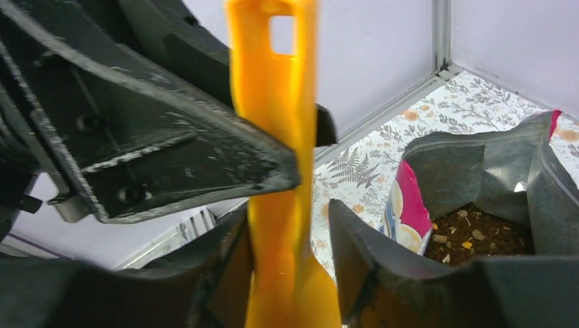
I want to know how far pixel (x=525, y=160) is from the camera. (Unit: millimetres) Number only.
293
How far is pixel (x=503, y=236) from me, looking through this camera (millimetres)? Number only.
386
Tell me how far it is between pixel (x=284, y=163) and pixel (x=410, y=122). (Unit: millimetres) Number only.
699
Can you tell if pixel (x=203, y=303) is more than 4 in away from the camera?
No.
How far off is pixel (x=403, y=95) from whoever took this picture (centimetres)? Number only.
81.1
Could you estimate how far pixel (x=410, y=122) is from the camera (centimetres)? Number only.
72.2
